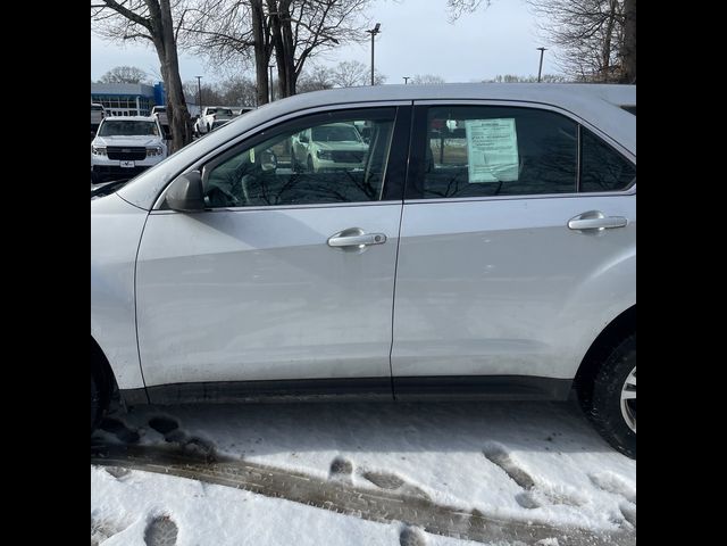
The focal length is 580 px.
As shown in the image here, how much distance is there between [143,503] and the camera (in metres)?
2.48

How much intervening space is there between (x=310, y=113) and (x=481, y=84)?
848mm

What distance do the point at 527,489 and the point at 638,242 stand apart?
121cm

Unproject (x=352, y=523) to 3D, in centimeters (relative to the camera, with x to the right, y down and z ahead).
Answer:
(-4, 104, 238)

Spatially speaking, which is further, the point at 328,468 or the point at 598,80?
the point at 598,80

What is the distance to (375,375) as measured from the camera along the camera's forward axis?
2717 millimetres

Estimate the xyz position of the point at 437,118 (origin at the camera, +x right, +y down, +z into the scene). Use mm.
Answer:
(350, -723, 2703)

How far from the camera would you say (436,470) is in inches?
108

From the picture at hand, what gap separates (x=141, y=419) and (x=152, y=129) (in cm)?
1375

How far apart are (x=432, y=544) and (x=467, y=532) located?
17cm

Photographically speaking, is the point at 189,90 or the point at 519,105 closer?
the point at 519,105

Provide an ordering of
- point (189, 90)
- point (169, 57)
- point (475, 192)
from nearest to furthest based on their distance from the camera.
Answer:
point (475, 192), point (169, 57), point (189, 90)

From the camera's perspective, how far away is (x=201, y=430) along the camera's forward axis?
10.1ft

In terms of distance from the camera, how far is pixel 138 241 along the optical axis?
259 centimetres

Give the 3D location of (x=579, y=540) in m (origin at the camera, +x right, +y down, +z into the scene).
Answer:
(0.87, 1.08, 2.32)

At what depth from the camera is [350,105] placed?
2.73 meters

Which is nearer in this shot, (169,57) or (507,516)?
(507,516)

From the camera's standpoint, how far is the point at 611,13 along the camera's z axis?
15.0m

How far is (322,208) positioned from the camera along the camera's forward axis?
263 centimetres

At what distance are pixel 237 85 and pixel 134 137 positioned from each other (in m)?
34.7

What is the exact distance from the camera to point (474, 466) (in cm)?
277

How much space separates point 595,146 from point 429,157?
0.77 m

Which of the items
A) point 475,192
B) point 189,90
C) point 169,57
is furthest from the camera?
point 189,90
